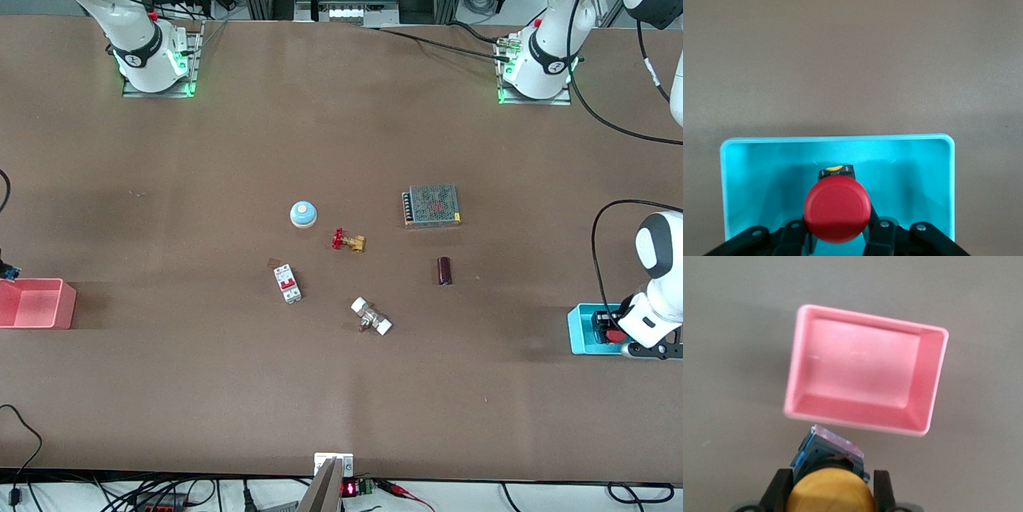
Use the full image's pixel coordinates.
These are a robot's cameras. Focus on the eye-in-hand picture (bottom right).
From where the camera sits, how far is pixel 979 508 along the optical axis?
1.376 feet

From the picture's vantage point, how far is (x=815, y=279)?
0.358 meters

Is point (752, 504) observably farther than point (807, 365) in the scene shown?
No

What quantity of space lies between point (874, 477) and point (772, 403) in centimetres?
25.4

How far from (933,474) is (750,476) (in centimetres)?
22.6

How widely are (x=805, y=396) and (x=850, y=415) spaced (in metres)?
0.064

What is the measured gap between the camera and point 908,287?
0.365 meters

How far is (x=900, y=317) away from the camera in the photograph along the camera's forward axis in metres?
0.371

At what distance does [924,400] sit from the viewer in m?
0.336

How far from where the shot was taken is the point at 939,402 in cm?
39.1

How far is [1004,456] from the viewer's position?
1.341 ft

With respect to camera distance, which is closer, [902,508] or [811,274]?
[902,508]

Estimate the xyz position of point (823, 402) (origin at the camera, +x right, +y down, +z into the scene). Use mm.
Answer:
(-34, 20, 371)

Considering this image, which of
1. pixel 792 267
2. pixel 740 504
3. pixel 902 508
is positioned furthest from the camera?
pixel 740 504

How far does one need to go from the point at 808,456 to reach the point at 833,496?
0.144 ft

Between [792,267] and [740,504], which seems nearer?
[792,267]

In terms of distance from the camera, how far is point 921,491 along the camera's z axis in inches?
16.16

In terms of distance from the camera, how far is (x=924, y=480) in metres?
0.408

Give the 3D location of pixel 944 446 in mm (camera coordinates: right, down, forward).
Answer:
(114, 78, 402)

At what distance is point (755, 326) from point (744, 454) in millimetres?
153

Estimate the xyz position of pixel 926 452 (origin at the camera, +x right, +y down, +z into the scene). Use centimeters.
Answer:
(9.2, 8.4, 40.2)

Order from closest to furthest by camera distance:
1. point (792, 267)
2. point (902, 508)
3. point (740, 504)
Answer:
1. point (902, 508)
2. point (792, 267)
3. point (740, 504)
